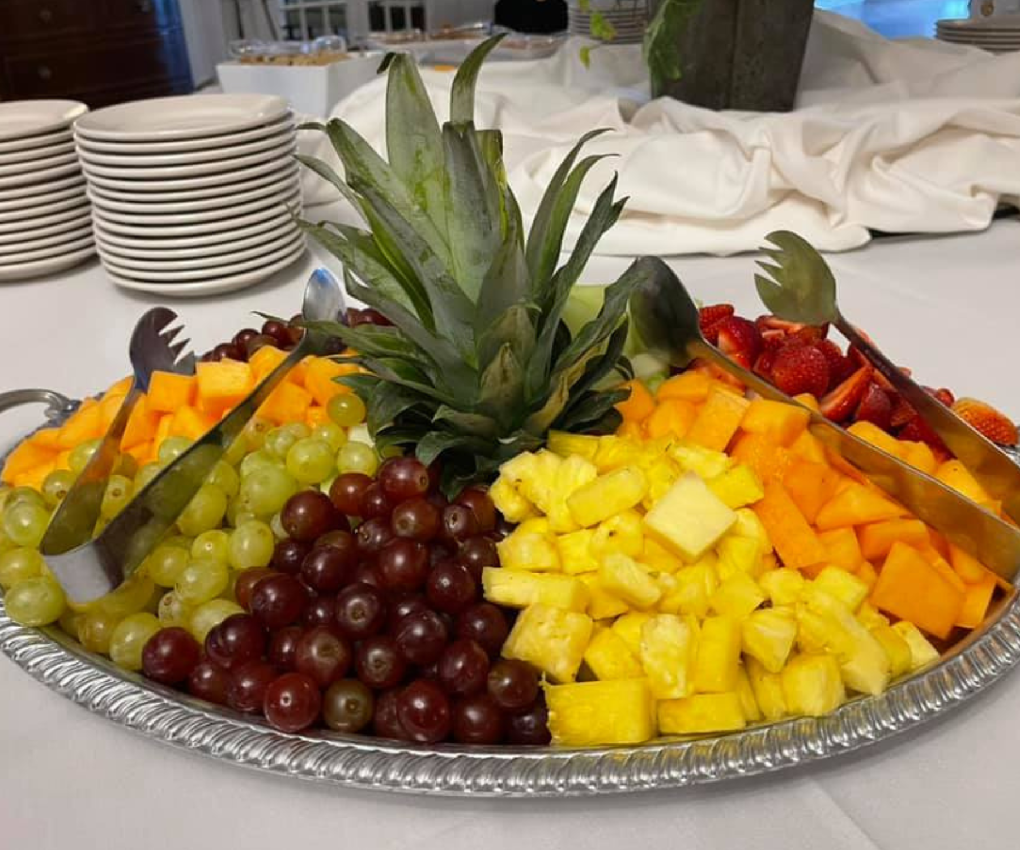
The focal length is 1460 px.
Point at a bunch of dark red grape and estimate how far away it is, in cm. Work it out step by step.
Location: (369, 619)
Endpoints: (146, 644), (504, 613)
Span in the image = √((504 - 146)² + (644 - 613)²) = 359 px
Real span ≈ 14.6 cm
Distance from the camera = focal length × real span / span in the image = 1460 × 14.6 / 359 = 59.4 cm
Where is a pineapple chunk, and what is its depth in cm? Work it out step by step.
Location: (601, 712)
Endpoints: (549, 713), (654, 712)
Span in the image = √((654 - 549)² + (713 - 712)²) = 105 px
Real span ≈ 4.1 cm
Distance from the camera = focal length × real span / span in the image = 1460 × 4.1 / 105 = 57.0 cm
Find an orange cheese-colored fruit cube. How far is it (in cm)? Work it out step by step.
Location: (917, 592)
Endpoints: (884, 562), (953, 624)
Span in the image = √((953 - 884)² + (624 - 562)²) = 93 px
Real span ≈ 3.8 cm
Distance from the camera = focal length × real span / span in the image = 1460 × 3.8 / 93 = 59.7 cm
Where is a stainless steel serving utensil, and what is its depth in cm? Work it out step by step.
Location: (185, 471)
Endpoints: (71, 596), (341, 290)
Span in the image = √((341 - 71)² + (596 - 290)²) = 408 px
Real span ≈ 17.5 cm
Distance from the camera = focal length × real span / span in the image = 1460 × 17.5 / 408 = 62.6 cm
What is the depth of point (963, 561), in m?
0.621
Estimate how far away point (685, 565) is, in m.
0.609
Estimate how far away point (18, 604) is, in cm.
61.8
